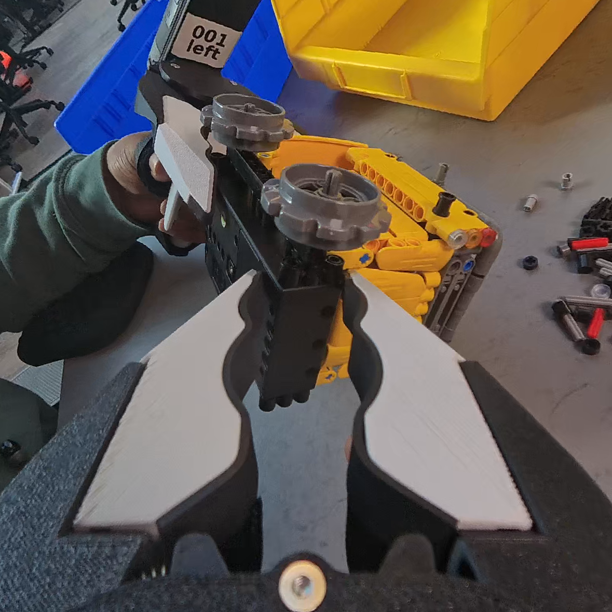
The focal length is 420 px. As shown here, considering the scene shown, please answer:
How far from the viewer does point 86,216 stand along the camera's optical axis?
34.4 cm

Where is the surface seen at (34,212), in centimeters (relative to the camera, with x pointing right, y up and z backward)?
(-23.4, 8.0, -36.2)

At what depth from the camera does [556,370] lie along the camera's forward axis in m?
0.207

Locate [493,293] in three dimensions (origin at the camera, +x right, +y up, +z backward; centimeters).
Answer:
(10.9, 0.7, -24.2)

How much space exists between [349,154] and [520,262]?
120 millimetres

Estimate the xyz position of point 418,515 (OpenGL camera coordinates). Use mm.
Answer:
(18, -33, -65)

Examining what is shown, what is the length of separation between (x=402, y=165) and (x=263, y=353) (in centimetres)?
11.6

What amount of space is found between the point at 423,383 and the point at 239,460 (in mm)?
41

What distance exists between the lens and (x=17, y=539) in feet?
0.195

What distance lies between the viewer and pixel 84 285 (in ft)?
1.397

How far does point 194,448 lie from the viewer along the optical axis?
0.073 meters

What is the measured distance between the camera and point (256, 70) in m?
0.436

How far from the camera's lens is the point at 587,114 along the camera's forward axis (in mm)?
278

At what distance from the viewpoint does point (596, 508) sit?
0.064 m

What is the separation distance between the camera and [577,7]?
0.994 feet
